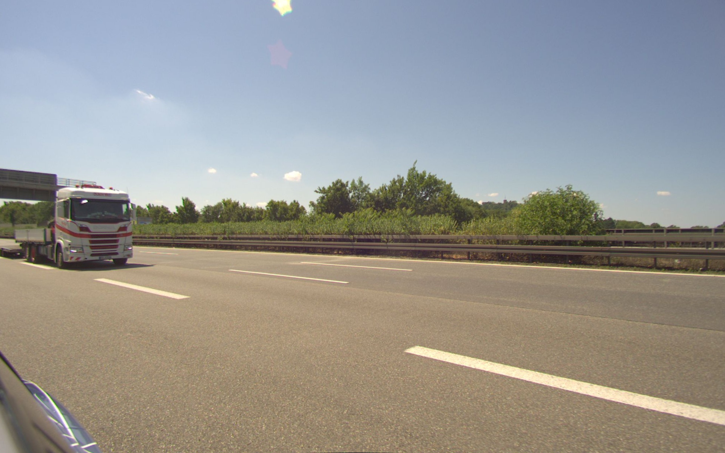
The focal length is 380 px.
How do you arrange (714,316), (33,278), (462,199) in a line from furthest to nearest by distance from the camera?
(462,199)
(33,278)
(714,316)

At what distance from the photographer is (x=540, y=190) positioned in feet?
56.0

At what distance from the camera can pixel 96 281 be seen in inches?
473

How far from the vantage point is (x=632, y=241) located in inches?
606

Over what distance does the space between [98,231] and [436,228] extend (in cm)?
1654

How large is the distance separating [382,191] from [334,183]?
8.47 m

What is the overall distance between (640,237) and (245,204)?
60.2m

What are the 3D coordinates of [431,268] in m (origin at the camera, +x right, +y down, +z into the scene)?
(2.78, 1.58, 14.03)

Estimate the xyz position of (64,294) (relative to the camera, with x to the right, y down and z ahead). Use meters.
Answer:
(-7.35, 1.68, 9.46)

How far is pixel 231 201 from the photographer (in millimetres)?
72131

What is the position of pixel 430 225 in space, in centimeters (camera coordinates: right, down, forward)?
(365, 2, 1874)

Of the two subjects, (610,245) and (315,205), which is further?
(315,205)

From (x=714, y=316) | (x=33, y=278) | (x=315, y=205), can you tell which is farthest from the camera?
(x=315, y=205)

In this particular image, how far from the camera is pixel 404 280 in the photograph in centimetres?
1083

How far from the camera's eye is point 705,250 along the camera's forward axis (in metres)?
11.7

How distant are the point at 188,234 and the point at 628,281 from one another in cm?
3180

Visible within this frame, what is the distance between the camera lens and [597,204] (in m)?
15.4

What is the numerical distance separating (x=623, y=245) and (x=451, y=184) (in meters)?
28.6

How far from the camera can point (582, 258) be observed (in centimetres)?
1478

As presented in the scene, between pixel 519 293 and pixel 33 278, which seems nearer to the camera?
pixel 519 293

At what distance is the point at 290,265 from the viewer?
16.0m

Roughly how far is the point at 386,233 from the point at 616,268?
10.5m

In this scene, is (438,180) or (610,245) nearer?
(610,245)
